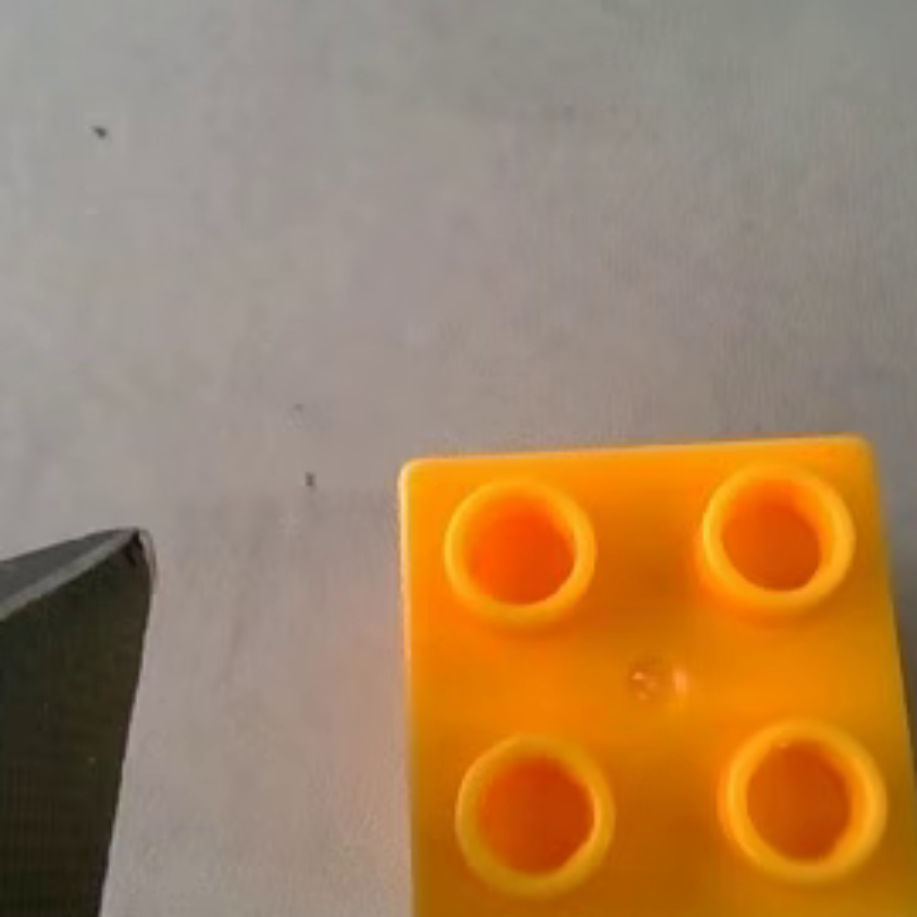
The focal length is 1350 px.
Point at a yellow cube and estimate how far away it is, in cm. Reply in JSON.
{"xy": [646, 630], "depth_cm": 9.4}
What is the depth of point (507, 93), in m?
0.14
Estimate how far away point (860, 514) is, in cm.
9.4
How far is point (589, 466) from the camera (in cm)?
9.6
